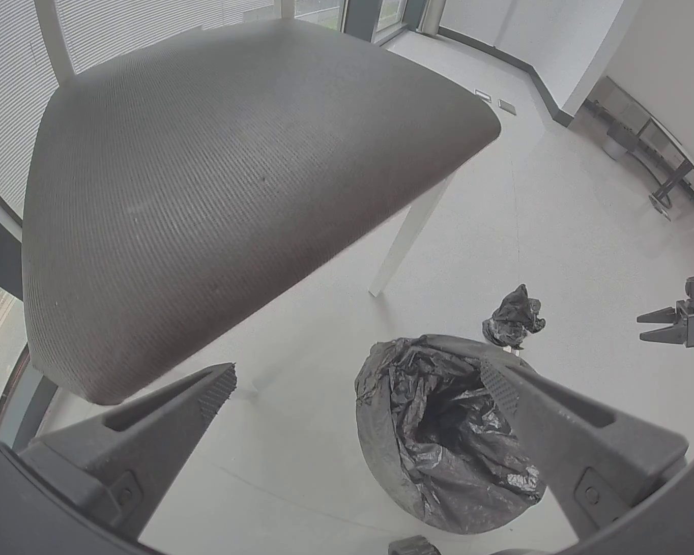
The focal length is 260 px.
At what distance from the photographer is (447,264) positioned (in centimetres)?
64.6

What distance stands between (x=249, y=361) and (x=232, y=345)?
0.05m

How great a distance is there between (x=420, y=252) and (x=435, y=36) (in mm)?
2574

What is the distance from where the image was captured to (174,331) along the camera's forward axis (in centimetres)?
9.2

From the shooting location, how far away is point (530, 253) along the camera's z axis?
70.6cm

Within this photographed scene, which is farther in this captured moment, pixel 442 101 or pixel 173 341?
pixel 442 101

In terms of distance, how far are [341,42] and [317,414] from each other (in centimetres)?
56.8

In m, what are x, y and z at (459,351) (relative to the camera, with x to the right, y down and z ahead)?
(0.129, 0.088, 0.291)

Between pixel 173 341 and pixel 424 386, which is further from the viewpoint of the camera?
pixel 424 386

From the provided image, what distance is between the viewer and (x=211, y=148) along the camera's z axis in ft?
0.41

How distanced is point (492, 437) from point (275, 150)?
1.226 ft

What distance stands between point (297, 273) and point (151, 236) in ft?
0.22

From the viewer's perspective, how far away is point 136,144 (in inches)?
4.69

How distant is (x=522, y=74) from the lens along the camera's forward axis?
1739 millimetres

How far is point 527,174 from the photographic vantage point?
35.42 inches

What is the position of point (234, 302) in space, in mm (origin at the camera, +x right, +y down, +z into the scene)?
(-46, 11, 104)

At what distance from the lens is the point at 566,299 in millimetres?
651

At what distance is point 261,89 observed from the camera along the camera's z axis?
0.15m

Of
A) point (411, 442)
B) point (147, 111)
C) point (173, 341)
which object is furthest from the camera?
point (411, 442)

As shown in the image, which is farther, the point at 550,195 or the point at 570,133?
the point at 570,133

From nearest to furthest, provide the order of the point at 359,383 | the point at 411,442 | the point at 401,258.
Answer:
the point at 411,442 → the point at 359,383 → the point at 401,258

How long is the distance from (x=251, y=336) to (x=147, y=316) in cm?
44.8

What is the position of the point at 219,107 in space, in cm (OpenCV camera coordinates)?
(-8.6, -11.0, 14.1)
